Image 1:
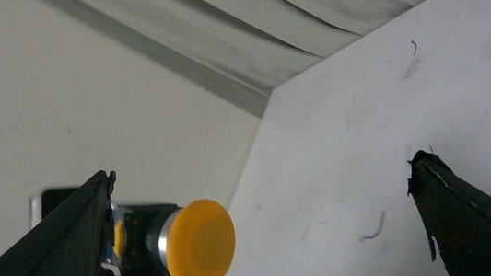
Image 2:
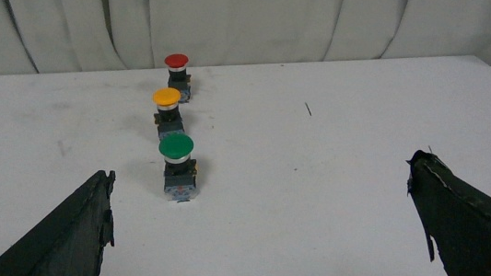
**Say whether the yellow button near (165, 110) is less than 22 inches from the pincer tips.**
Yep.

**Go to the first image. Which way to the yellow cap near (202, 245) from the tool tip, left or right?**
Left.

